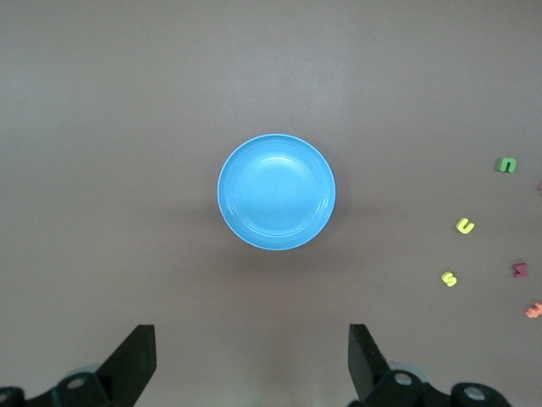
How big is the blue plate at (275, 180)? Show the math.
Physical size ≈ 19.6 cm
Edges: (218, 192), (334, 192)
Apparent size = 334 - 218 = 116 px
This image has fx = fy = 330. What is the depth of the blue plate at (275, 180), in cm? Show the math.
Depth = focal length * physical size / apparent size = 330 * 19.6 / 116 = 55.8 cm
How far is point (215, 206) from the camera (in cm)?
58.1
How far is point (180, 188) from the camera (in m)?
0.58
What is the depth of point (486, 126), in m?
0.54
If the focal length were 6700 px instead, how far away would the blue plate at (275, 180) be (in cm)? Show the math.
Depth = focal length * physical size / apparent size = 6700 * 19.6 / 116 = 1132.1 cm
